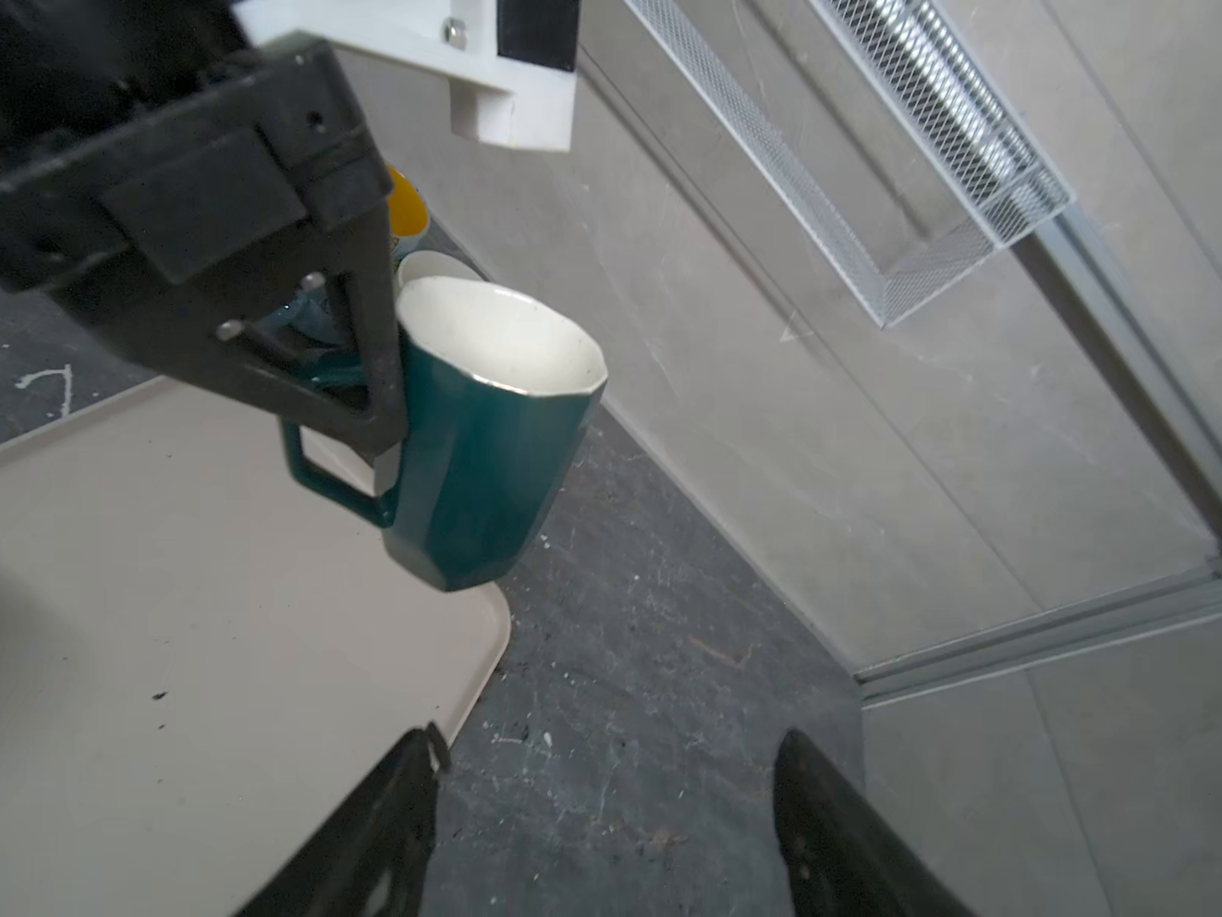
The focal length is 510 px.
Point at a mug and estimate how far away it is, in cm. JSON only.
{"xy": [505, 412], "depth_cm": 16.9}
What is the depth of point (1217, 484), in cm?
46.0
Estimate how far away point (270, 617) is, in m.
0.298
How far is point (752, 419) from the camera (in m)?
0.608
